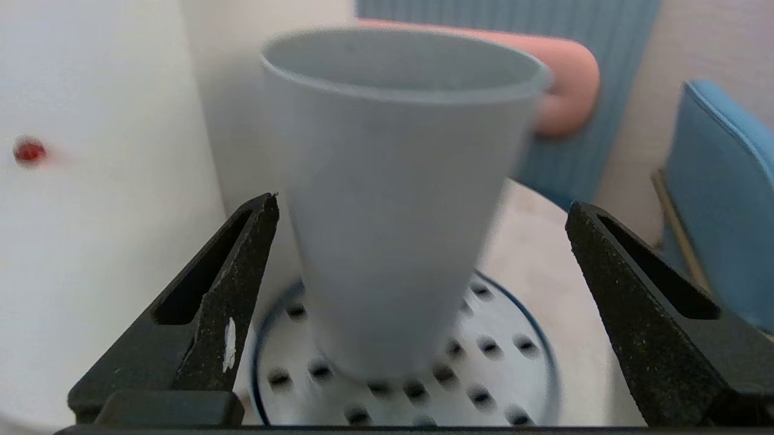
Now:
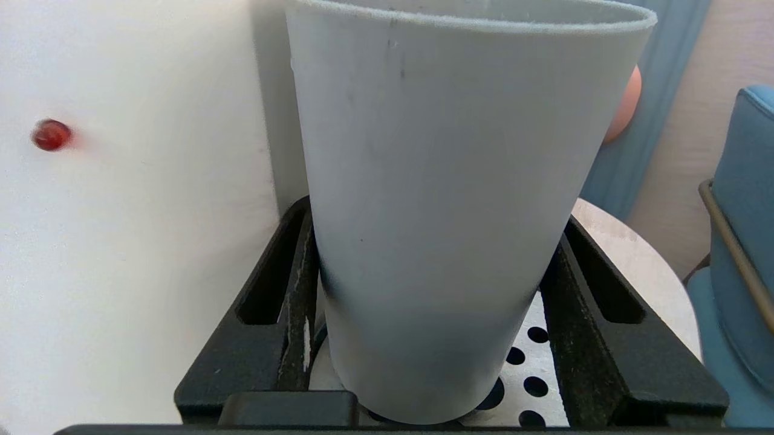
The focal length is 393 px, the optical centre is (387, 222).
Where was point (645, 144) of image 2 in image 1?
[605, 134]
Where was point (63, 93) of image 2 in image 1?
[35, 114]
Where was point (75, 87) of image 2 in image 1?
[45, 108]
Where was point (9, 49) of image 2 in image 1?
out of view
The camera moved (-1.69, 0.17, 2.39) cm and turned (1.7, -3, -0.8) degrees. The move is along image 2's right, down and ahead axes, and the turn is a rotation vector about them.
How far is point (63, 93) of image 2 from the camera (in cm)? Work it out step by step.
In image 1: (35, 114)
Lens distortion: small
With the camera's turn undone = (35, 114) rotated by (-1.7, 3, 0.8) degrees = (74, 126)
Shift in y = 126 - 93 = 33 px
Pixels from centre = 126 - 222 = -96 px
Depth = (focal length * move down - pixels from centre * move ahead) / shift = (393 * 0.17 - (-96) * 2.39) / 33 = (66.81 - (-229.44)) / 33 = 296.25 / 33 = 9.0 cm
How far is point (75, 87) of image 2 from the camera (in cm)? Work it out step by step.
In image 1: (45, 108)
Lens distortion: small
With the camera's turn undone = (45, 108) rotated by (-1.7, 3, 0.8) degrees = (84, 121)
Shift in y = 121 - 87 = 34 px
Pixels from centre = 121 - 222 = -101 px
Depth = (focal length * move down - pixels from centre * move ahead) / shift = (393 * 0.17 - (-101) * 2.39) / 34 = (66.81 - (-241.39)) / 34 = 308.2 / 34 = 9.1 cm
